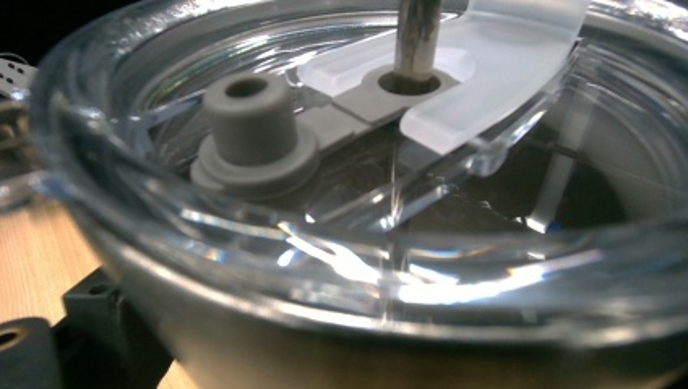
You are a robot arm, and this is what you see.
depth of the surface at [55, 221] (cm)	35.1
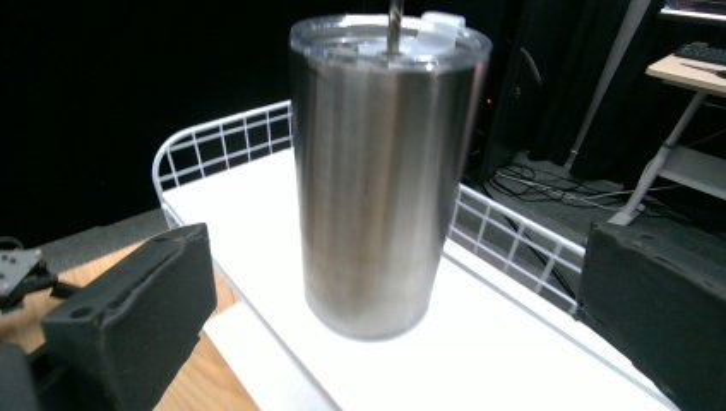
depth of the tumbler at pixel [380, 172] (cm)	15.1
